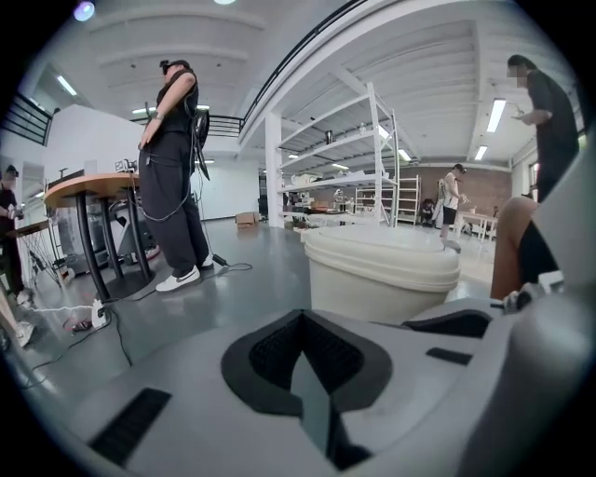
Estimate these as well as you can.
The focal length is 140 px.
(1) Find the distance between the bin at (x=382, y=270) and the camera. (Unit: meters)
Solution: 0.17 m.
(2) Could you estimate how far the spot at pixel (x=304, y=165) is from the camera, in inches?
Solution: 90 in.
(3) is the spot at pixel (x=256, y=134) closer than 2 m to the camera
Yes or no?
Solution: No.
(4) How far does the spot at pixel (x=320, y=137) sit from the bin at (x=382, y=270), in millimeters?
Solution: 2545 mm.
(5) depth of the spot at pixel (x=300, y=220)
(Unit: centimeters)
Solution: 285 cm.
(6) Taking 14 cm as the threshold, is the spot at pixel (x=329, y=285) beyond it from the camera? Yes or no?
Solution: Yes.
